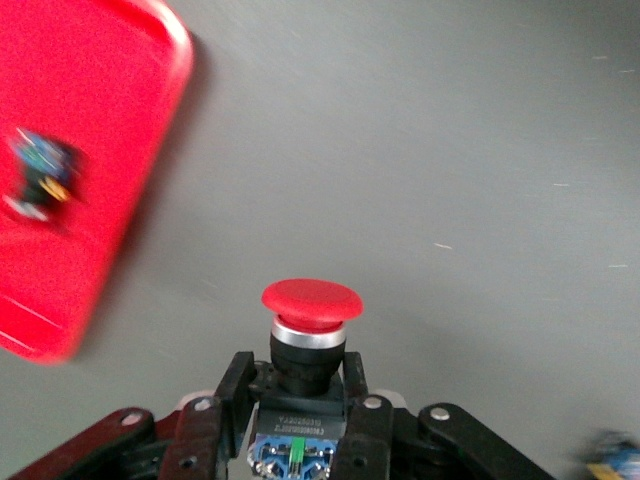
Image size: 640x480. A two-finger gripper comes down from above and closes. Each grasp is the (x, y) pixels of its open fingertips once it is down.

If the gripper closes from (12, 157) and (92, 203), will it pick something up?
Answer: Yes

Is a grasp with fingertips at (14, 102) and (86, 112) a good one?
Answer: No

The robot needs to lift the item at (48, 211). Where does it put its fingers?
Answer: [[29, 219], [74, 139]]

